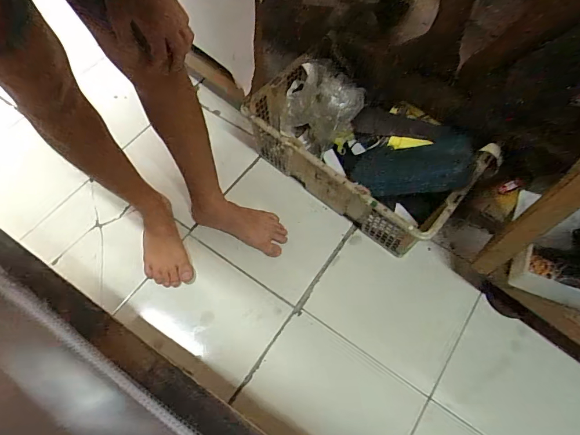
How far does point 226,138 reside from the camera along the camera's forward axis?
3.439 feet

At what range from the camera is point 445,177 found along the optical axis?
83.5 cm

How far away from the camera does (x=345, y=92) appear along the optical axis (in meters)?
0.89

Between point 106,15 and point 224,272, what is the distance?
1.712 ft

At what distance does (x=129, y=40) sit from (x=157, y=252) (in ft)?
1.47

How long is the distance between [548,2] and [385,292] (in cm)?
79.2

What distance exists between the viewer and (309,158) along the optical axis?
2.627 feet

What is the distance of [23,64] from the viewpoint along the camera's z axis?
0.51 meters

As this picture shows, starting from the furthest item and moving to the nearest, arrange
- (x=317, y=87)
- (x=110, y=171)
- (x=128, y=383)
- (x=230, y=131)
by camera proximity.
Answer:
(x=230, y=131), (x=317, y=87), (x=110, y=171), (x=128, y=383)

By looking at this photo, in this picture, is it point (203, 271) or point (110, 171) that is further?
point (203, 271)

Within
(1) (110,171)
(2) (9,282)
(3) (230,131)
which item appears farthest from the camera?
(3) (230,131)

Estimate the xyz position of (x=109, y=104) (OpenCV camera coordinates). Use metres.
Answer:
(-0.522, -0.327, 1.117)

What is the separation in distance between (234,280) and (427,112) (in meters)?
0.61

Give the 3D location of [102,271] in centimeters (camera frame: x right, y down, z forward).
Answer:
(-41.4, 11.9, 85.6)

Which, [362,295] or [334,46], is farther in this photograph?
[362,295]

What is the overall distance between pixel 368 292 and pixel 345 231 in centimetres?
31.7

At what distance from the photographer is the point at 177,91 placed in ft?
2.25

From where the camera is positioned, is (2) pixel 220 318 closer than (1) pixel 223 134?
Yes

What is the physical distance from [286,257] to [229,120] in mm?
431

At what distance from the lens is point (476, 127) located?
2.799 feet

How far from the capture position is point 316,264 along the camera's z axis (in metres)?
0.88

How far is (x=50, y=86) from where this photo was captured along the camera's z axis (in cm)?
55.8

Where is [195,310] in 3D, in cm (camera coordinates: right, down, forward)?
(-19.8, 19.4, 81.1)
